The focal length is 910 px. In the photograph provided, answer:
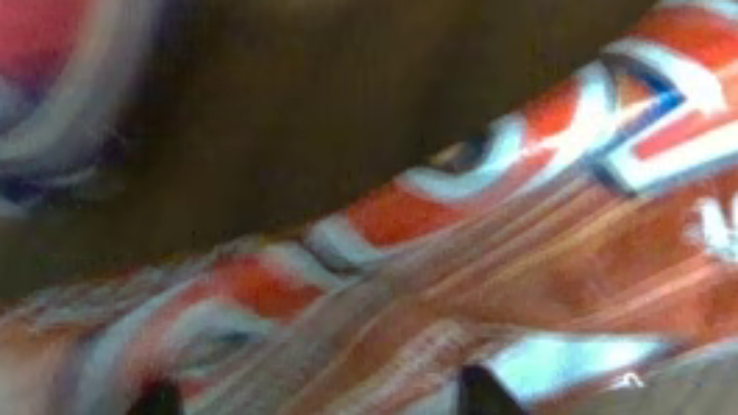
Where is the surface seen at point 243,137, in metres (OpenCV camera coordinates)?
(-0.019, -0.010, 0.132)

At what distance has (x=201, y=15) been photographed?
135 mm

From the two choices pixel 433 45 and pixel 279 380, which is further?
pixel 433 45

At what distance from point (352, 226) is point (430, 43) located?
44mm

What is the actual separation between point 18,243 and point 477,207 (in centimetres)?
7.3

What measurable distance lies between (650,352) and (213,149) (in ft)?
0.216

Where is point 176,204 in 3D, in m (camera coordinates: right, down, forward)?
(-0.028, 0.000, 0.131)

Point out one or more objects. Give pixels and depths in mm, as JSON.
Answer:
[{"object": "red snack bar", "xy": [583, 232], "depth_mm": 99}]

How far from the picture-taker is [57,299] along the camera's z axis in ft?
0.363

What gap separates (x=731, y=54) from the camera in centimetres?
9.8

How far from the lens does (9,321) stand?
4.32 inches

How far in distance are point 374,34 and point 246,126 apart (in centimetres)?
2.3

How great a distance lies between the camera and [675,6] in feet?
0.336

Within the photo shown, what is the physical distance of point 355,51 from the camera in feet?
0.434

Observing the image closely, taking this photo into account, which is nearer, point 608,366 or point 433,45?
point 608,366

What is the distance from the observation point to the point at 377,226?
98mm

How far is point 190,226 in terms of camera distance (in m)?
0.131
